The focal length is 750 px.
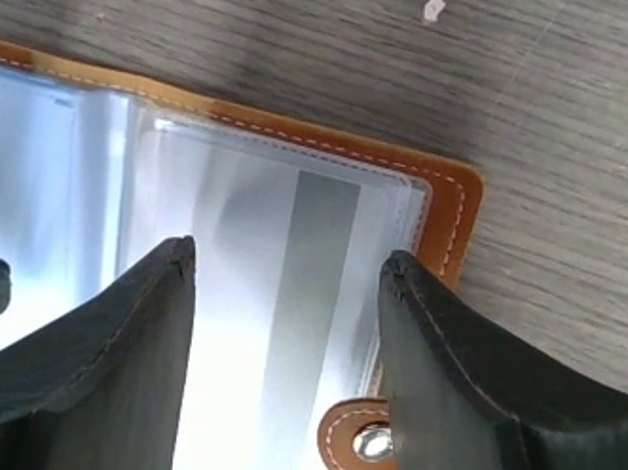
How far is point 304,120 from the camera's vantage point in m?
0.154

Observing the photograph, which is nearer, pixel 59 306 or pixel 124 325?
pixel 124 325

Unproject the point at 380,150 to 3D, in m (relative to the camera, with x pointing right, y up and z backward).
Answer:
(0.013, 0.017, -0.151)

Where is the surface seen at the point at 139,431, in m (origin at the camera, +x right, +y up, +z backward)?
(-0.024, -0.026, -0.102)

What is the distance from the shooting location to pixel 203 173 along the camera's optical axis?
15.9 cm

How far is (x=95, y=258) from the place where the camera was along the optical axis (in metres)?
0.170

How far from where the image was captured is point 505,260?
0.158 meters

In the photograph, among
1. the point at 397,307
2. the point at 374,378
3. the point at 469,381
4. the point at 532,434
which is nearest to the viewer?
the point at 532,434

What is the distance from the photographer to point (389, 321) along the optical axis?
5.20 inches

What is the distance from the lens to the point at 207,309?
0.564 feet

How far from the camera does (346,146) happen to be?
152mm

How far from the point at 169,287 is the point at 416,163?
57mm

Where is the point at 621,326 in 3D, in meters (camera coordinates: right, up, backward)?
(0.065, -0.019, -0.159)

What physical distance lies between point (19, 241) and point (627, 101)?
135 mm

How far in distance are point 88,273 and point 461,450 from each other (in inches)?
4.56

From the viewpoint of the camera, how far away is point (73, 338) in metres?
0.095

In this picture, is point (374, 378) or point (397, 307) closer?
point (397, 307)

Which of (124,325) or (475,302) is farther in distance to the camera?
(475,302)

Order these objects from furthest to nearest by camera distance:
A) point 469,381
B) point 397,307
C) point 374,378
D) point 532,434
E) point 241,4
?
point 374,378 → point 241,4 → point 397,307 → point 469,381 → point 532,434

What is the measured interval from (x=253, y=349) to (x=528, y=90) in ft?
0.275

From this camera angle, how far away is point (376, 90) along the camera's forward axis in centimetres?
14.9

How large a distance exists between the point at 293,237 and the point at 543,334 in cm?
5.8

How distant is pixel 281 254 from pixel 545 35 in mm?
70
